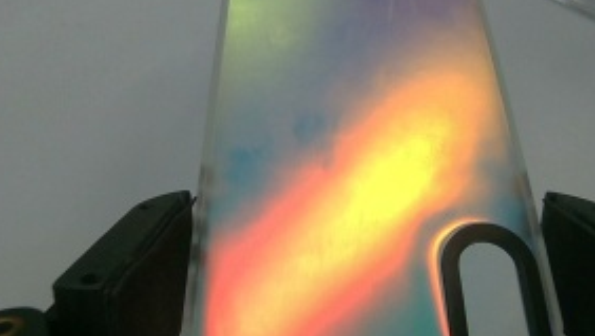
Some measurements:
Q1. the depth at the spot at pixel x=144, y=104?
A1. 0.231 metres

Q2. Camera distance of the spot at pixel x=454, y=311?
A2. 0.076 metres

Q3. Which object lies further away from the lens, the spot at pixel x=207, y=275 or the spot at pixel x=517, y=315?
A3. the spot at pixel x=517, y=315

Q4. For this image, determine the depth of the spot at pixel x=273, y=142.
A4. 0.094 metres

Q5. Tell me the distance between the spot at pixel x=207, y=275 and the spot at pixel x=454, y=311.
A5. 0.043 metres

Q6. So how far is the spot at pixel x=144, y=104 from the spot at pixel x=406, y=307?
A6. 0.189 metres

